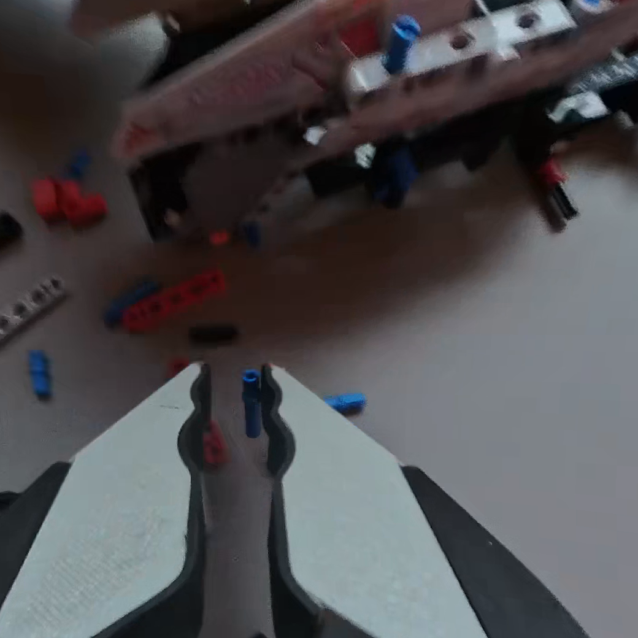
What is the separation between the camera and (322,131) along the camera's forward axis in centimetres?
13.3

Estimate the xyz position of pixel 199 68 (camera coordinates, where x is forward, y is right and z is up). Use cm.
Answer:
(11.3, -2.7, 5.1)

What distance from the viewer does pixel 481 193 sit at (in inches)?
7.89

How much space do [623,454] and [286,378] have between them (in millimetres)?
115

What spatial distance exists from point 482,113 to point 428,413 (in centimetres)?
8.8

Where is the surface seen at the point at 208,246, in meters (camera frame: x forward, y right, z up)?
(0.187, -0.043, 0.025)

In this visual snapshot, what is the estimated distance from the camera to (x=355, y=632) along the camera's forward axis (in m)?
0.060

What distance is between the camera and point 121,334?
17.2 centimetres

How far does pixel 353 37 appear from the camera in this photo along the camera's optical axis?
0.411 feet

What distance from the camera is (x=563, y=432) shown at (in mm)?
169

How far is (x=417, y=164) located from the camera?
0.542 ft

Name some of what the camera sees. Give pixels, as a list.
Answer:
- blue pin [251,401]

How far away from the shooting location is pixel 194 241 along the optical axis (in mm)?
185
